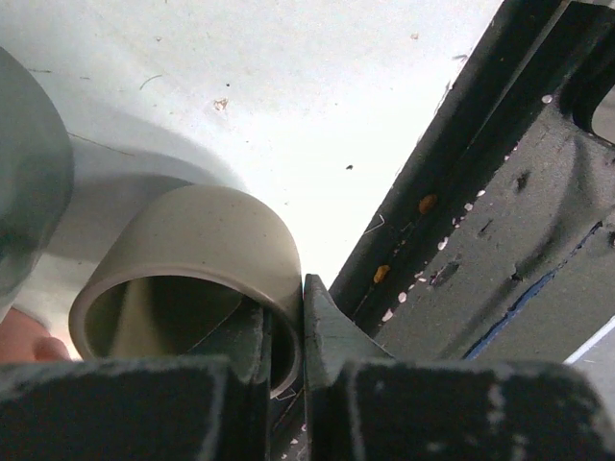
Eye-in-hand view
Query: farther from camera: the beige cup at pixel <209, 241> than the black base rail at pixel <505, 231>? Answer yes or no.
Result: No
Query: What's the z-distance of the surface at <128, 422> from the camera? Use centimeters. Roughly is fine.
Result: 3 cm
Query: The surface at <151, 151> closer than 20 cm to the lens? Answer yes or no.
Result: Yes
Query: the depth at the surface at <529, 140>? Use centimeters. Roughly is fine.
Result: 16 cm
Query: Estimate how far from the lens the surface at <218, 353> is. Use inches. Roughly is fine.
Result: 3 in
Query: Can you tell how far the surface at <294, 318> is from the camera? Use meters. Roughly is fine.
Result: 0.11 m
